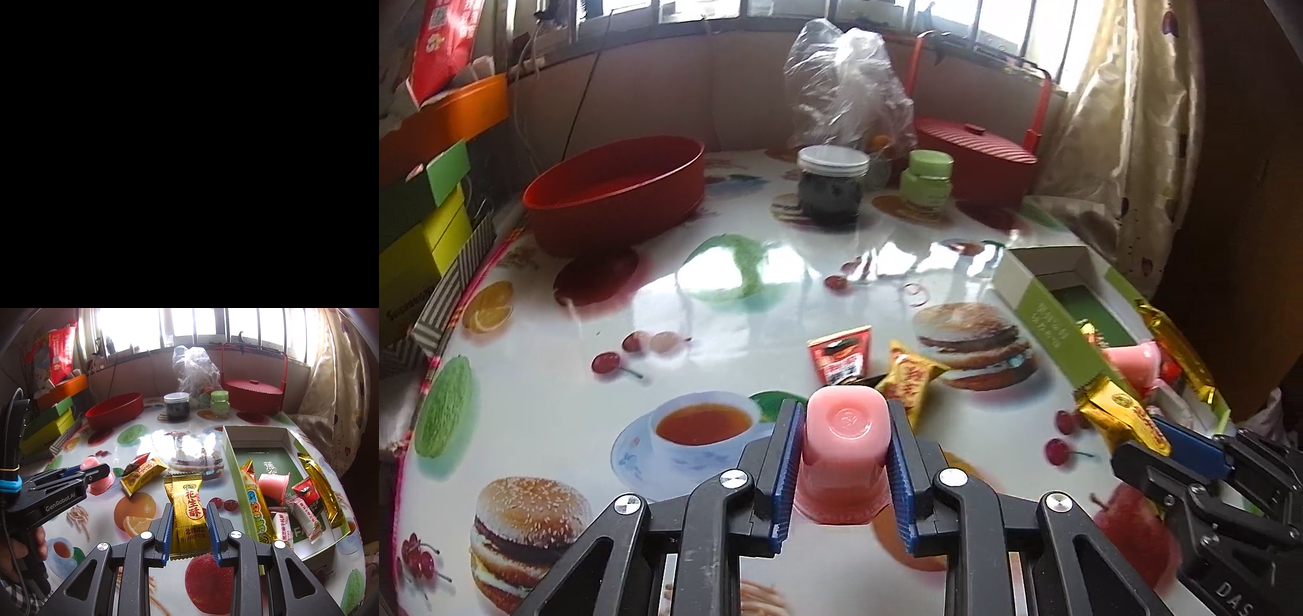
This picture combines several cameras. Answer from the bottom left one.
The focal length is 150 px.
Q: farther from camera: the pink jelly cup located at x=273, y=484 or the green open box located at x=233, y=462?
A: I think the green open box.
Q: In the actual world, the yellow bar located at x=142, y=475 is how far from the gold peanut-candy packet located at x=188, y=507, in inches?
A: The distance is about 4.8 in.
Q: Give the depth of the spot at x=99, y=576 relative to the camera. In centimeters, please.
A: Roughly 4.2 cm from the viewpoint.
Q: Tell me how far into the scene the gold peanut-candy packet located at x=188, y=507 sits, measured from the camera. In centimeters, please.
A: It's 11.3 cm away.
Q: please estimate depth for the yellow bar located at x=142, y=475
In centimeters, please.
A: That's 21.0 cm.
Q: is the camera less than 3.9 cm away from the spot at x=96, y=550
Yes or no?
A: no
